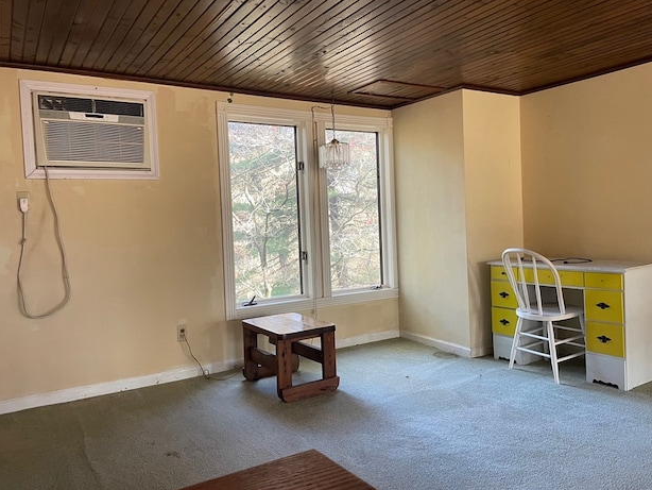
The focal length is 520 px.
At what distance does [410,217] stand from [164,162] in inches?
87.6

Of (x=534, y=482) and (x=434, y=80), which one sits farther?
(x=434, y=80)

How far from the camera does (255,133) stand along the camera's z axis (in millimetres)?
4228

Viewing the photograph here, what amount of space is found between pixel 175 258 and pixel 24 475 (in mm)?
1732

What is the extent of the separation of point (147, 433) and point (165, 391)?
27.4 inches

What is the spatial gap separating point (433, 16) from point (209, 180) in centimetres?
204

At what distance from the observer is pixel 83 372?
350cm

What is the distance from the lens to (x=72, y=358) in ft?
11.4

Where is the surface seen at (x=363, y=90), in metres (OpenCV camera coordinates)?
(0.31, -1.28, 4.29)

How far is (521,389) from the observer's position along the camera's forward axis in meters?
3.41

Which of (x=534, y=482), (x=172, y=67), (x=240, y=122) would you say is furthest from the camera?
(x=240, y=122)

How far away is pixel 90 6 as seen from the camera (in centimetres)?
243

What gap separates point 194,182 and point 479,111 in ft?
7.71

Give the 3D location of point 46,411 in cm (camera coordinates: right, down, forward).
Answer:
(-177, 106, 326)

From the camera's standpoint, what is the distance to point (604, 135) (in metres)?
3.88

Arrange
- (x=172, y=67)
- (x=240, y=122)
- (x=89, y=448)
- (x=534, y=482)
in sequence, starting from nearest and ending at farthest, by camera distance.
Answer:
(x=534, y=482) → (x=89, y=448) → (x=172, y=67) → (x=240, y=122)

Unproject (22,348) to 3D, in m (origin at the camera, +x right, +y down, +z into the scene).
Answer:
(-1.95, 0.66, 3.31)

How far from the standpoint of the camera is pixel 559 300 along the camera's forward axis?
3495 millimetres

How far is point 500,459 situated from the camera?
8.01ft

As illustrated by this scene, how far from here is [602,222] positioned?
396 cm

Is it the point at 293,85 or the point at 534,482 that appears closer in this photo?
the point at 534,482

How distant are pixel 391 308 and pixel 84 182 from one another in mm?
2864

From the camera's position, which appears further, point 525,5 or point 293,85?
point 293,85
